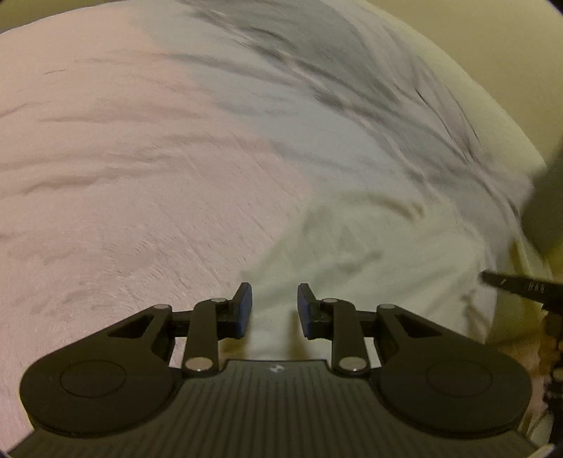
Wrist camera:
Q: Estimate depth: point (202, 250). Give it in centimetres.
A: 23.0 centimeters
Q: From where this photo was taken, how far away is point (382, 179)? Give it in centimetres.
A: 38.7 centimeters
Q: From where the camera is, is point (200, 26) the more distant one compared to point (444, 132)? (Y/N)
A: N
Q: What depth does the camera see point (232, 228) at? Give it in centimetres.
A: 25.2 centimeters
